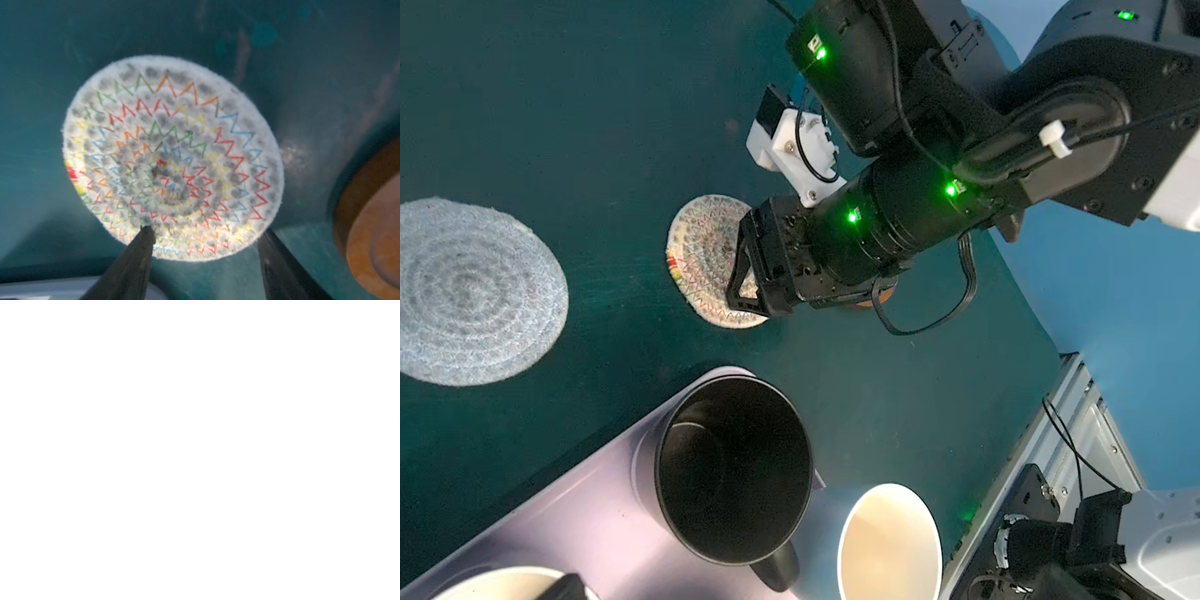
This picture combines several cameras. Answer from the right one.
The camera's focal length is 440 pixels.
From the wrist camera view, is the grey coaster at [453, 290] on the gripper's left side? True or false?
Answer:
true
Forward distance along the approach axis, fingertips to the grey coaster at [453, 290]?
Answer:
~0.18 meters
